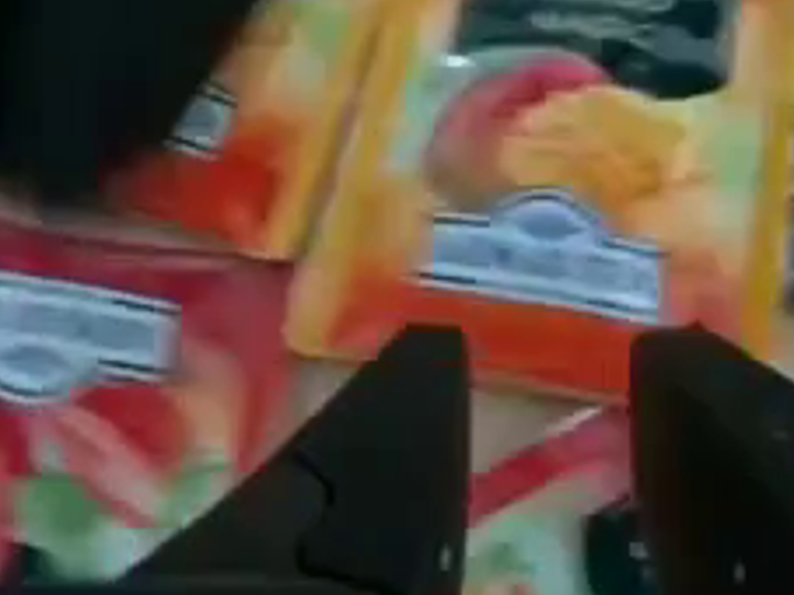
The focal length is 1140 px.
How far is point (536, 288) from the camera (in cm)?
15.5
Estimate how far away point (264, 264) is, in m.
0.158
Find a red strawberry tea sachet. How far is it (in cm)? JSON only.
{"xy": [33, 407], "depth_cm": 14.1}
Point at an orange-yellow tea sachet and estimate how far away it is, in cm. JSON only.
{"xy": [561, 201], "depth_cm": 16.2}
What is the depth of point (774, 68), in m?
0.174
